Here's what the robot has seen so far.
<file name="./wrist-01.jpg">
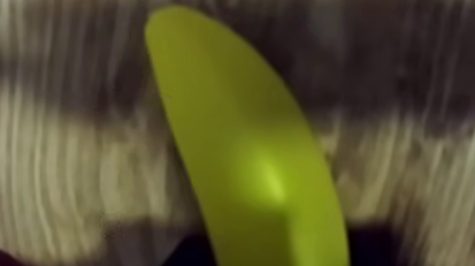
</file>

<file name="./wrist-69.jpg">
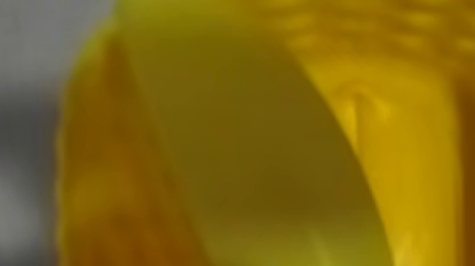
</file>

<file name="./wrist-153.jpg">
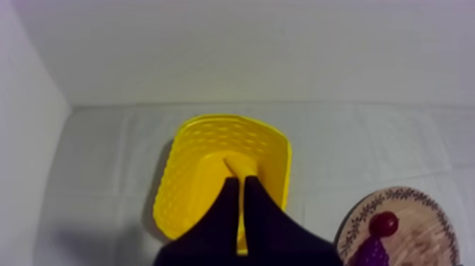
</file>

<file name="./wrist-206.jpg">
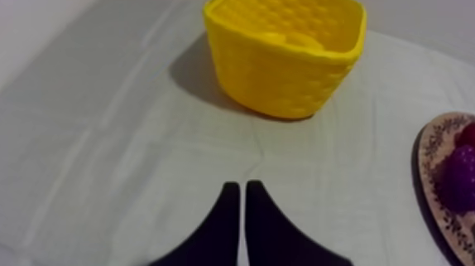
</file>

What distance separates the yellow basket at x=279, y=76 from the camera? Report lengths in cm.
33.8 cm
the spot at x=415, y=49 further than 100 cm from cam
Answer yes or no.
No
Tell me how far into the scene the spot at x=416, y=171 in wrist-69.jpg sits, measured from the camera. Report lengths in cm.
26.1 cm
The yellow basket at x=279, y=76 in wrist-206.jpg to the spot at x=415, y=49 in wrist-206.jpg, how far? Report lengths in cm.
46.1 cm
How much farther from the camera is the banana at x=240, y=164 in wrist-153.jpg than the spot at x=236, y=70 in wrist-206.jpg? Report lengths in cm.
17.7 cm
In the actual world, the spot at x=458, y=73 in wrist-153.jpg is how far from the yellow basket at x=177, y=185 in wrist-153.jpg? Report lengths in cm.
75.6 cm
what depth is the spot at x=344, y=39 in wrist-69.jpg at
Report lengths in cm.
24.5 cm
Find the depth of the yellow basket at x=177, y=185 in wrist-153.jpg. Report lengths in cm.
44.9 cm
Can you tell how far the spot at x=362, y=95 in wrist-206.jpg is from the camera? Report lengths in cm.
46.3 cm
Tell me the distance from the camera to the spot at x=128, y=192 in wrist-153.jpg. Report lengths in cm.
49.6 cm
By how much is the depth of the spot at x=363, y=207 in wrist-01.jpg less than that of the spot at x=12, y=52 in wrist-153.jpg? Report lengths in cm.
24.0 cm
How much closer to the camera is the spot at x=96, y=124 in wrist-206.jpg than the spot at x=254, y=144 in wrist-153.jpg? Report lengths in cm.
14.1 cm
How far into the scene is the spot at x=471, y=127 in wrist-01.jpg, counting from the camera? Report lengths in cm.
12.6 cm
